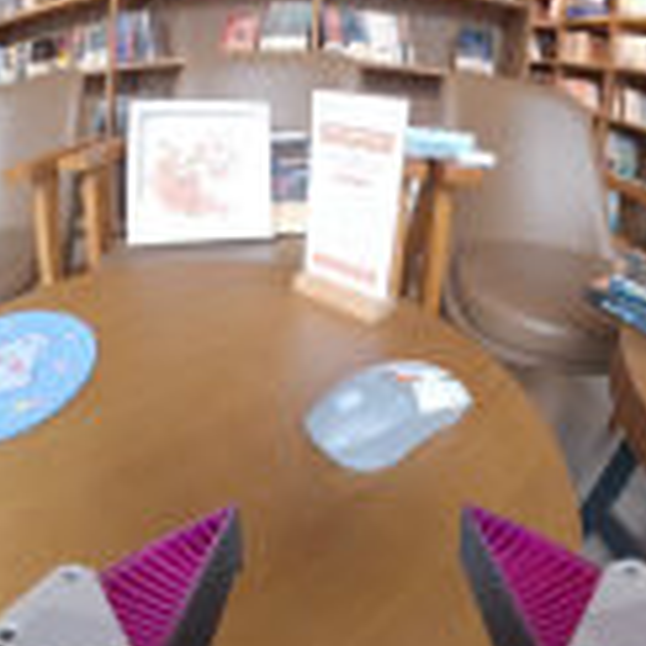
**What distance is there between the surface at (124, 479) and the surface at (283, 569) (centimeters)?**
12.0 centimeters

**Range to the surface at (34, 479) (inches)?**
10.1 inches

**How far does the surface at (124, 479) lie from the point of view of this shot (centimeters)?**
26.9 centimeters

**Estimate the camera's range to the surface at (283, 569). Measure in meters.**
0.226 meters

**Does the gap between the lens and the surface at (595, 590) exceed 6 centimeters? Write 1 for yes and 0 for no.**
1

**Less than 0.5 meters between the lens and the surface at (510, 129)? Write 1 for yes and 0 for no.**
0

